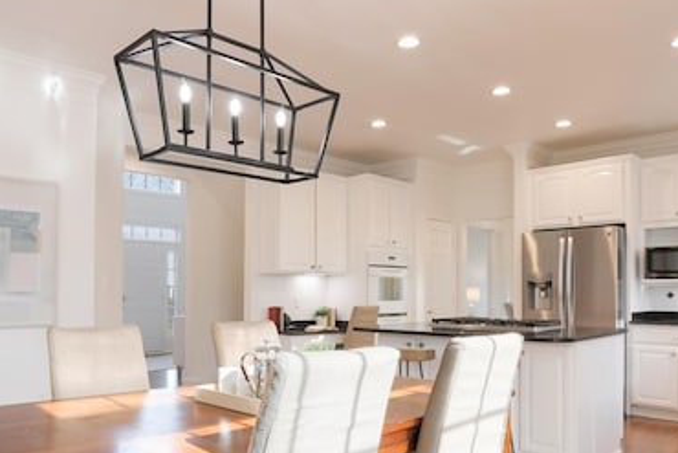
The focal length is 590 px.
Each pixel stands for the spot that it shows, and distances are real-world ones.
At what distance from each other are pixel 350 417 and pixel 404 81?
11.1ft

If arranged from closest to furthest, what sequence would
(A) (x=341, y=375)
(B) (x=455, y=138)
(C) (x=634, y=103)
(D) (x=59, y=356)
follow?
(A) (x=341, y=375) → (D) (x=59, y=356) → (C) (x=634, y=103) → (B) (x=455, y=138)

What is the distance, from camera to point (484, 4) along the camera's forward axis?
3294 millimetres

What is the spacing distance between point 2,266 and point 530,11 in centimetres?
346

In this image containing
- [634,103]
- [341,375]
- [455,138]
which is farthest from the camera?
[455,138]

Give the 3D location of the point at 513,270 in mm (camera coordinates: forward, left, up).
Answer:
(6401, -1826, -487)

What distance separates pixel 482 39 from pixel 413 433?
2.61 m

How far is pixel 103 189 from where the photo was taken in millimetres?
4446

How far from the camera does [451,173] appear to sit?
7.31m

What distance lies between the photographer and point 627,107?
5146 millimetres

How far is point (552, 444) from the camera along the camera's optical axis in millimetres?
3635

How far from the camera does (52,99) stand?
397 centimetres

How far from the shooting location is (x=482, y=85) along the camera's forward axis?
451 centimetres

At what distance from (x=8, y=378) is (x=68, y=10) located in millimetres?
2267

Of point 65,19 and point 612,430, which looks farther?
point 612,430

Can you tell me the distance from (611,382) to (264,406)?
351 cm

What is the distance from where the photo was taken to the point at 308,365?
4.13 feet

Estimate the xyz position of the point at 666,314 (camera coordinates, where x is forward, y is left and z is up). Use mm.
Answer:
(5746, -3033, -846)

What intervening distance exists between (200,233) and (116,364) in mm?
4139

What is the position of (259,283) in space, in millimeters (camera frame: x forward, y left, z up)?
(5796, 799, -574)

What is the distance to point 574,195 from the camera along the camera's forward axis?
5989mm

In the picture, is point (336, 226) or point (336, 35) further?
point (336, 226)
